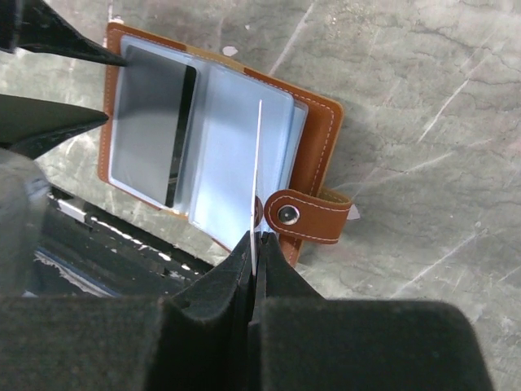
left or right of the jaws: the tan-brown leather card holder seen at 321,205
right
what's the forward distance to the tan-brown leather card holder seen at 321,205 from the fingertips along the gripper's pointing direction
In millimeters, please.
approximately 10 mm
